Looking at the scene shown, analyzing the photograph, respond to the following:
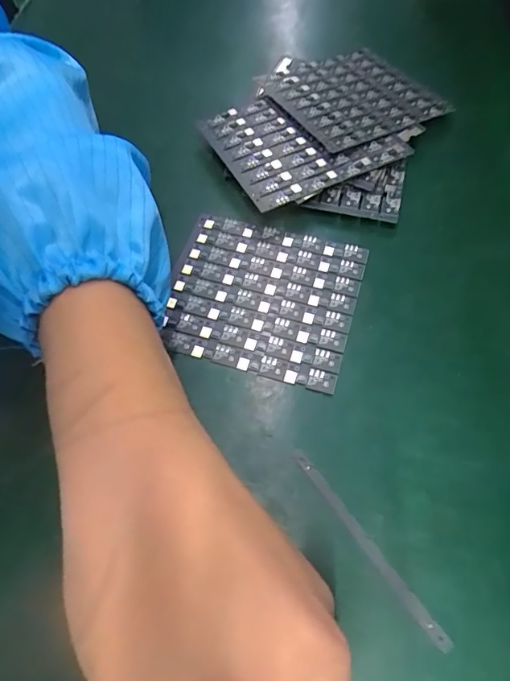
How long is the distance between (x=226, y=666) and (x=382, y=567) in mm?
91

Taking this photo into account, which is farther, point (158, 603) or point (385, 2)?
point (385, 2)

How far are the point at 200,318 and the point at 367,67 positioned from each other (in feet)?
0.775

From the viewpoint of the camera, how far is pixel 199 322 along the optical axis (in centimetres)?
24.8

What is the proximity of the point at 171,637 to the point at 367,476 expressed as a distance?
4.57 inches

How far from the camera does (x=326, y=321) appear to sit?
24.7 cm

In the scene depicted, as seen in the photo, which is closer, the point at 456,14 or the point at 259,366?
the point at 259,366

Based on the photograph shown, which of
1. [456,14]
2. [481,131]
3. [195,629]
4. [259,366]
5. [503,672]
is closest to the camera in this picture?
[195,629]

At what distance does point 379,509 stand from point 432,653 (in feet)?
0.178

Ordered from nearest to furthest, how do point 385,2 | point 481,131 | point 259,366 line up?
1. point 259,366
2. point 481,131
3. point 385,2

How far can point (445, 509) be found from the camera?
20.2 cm

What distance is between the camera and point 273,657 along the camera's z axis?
4.93 inches

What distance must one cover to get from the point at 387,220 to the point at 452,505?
0.162 m

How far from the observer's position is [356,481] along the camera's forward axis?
209mm

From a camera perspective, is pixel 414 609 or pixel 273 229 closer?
pixel 414 609

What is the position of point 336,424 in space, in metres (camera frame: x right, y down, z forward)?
(0.040, 0.041, 0.222)

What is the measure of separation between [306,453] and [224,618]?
98 mm

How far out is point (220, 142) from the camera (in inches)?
11.64

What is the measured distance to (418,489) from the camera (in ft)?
0.680

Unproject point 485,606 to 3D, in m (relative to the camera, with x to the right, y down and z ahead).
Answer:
(0.093, 0.107, 0.184)

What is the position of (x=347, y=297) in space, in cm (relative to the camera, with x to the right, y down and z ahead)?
(5.2, -2.4, 25.4)

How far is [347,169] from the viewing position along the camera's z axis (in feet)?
0.915

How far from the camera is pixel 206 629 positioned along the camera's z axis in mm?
122
